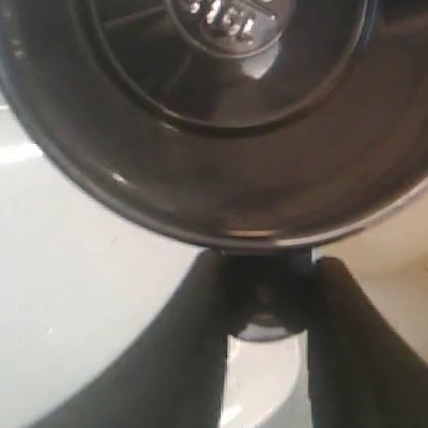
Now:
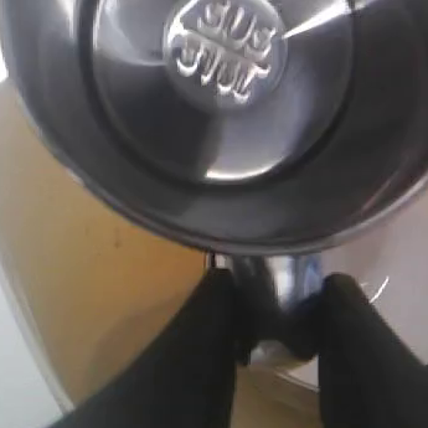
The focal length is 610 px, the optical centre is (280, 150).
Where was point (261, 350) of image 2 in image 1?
moved
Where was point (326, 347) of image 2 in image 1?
on the gripper
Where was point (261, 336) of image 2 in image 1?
moved
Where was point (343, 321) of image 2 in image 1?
on the gripper
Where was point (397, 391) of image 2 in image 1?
on the gripper
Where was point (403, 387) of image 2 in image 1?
on the gripper
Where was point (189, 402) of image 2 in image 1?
on the gripper
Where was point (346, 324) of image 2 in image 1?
on the gripper
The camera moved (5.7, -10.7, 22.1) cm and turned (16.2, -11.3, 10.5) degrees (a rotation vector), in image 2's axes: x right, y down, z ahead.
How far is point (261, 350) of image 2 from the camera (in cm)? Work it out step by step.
In image 1: it moved, so can't triangulate
Depth ≈ 10.9 cm
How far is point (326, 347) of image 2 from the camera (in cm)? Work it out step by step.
In image 1: it moves with the camera, so can't triangulate
Depth ≈ 10.3 cm
